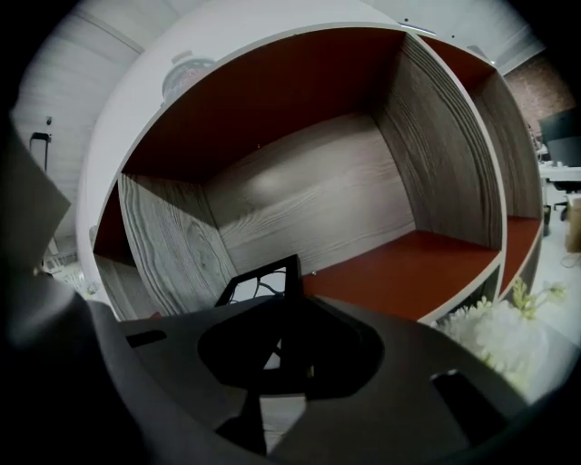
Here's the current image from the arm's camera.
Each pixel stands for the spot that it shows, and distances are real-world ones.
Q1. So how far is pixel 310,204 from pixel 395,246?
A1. 13.0 cm

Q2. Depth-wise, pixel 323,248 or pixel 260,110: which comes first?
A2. pixel 260,110

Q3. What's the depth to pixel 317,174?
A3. 18.0 cm

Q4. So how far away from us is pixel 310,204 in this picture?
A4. 18.6 cm

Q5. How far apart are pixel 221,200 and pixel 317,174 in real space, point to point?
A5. 15.0 cm

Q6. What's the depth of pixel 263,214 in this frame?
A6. 19.6 cm

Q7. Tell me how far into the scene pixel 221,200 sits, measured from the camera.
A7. 20.1 cm

